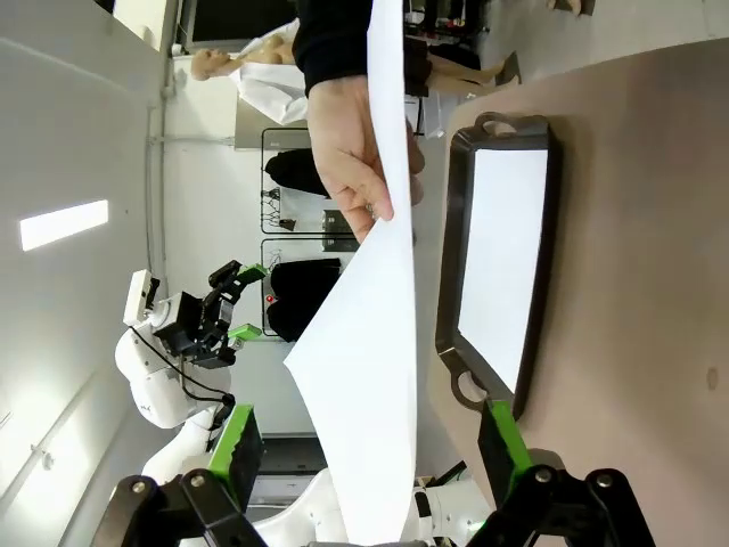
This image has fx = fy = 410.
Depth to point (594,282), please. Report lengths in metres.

Around 0.353 m.

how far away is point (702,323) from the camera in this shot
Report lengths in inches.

About 8.8 in from the camera.

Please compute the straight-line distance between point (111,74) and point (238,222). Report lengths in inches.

82.6 in or so.

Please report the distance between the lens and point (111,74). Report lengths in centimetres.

Its depth is about 245.2 cm.

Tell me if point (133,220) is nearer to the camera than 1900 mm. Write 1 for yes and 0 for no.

0

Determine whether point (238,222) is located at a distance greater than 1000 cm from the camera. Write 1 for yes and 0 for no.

0

